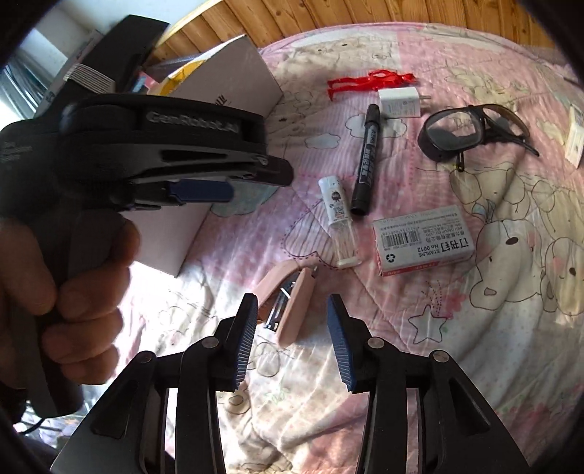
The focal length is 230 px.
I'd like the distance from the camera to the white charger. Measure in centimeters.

Along the camera's viewing axis, the white charger is 17.7 centimetres out.

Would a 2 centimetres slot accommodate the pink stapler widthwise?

no

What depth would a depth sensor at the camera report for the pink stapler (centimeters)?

Measured from the camera, the pink stapler is 15.5 centimetres away.

